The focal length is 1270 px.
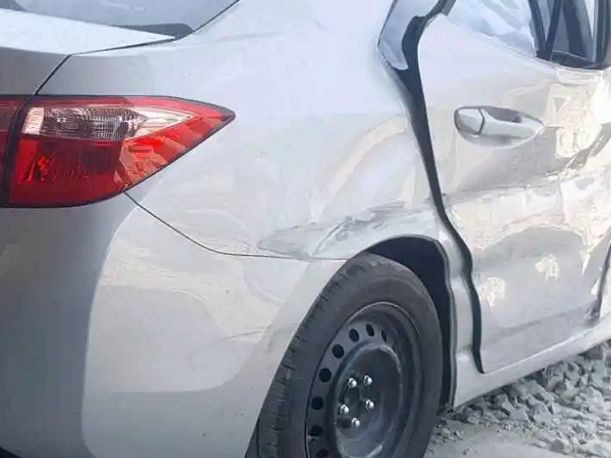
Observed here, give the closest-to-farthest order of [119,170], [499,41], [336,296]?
[119,170] → [336,296] → [499,41]

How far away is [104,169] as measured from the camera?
2.47 metres

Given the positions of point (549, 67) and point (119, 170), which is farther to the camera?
point (549, 67)

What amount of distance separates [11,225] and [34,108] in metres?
0.23

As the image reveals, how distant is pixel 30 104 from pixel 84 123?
4.4 inches

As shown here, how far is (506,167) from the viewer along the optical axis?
3.43 meters

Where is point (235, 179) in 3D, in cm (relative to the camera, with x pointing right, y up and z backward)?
(-14, 10, -264)

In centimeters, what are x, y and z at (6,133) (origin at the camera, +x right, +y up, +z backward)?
(-58, 19, -246)

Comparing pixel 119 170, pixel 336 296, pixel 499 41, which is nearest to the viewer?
pixel 119 170

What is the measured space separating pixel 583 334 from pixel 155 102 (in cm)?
187

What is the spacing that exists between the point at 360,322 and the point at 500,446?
0.98 metres

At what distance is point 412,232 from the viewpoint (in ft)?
10.2

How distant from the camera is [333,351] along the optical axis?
9.91ft

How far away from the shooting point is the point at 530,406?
4.16 m

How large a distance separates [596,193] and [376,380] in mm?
1065

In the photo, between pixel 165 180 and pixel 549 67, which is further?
pixel 549 67

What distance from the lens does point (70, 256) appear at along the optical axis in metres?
2.44

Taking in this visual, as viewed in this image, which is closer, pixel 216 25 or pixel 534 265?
pixel 216 25

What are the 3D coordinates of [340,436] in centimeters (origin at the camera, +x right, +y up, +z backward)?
(8, -50, -312)

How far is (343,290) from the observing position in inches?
115

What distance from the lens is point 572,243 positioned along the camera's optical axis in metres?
3.74

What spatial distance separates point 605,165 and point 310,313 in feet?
4.56

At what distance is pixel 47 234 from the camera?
245cm
